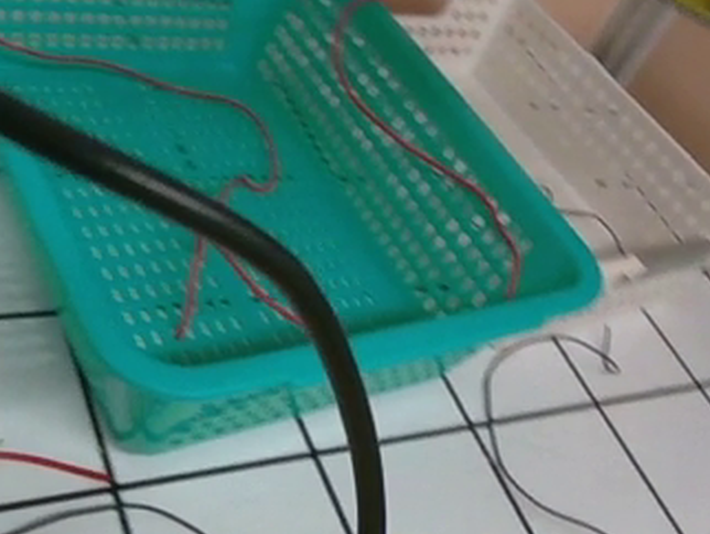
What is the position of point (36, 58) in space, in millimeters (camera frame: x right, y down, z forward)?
(-193, -125, 538)

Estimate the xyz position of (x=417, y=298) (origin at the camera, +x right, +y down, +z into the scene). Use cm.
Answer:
(3.7, 1.9, 50.9)

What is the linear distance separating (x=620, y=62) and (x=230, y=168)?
1.764 ft

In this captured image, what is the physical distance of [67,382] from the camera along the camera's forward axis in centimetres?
39.8

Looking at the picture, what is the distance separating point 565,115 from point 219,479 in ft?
1.44

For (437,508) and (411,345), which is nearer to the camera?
(411,345)

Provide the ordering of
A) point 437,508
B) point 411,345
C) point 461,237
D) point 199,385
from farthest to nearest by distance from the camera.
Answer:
point 461,237 > point 437,508 > point 411,345 > point 199,385

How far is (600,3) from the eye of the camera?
0.89 m

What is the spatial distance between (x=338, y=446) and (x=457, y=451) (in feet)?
0.23

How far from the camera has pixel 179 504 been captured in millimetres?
376

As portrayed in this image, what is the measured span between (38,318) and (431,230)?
0.22m

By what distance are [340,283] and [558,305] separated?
5.87 inches

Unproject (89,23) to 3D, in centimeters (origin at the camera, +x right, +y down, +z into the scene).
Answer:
(-16.4, -15.0, 55.0)

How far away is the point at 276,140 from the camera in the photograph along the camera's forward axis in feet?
1.91

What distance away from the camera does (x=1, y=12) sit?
0.52 meters

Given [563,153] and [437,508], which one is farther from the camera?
[563,153]

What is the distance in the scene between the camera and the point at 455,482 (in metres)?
0.44

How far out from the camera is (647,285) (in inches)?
21.51

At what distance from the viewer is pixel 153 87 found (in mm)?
575

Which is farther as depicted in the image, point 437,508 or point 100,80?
point 100,80

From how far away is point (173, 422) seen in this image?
34.7 cm

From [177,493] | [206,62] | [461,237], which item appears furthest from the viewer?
[206,62]

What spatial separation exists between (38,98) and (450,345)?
12.23 inches
